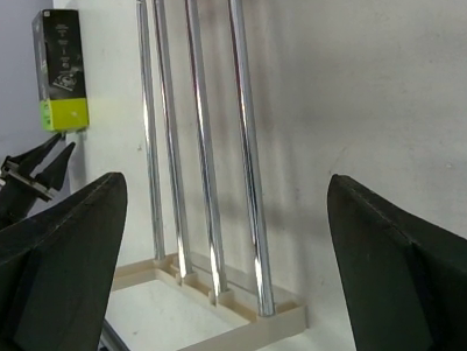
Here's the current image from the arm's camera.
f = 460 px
the black-and-lime box seen at 57,37 end-to-end length:
0.182 m
d(the shelf bar seen at 267,309, the black-and-lime box seen at 57,37):
0.544 m
camera-to-black-and-lime box seen at 57,37 distance:
0.682 m
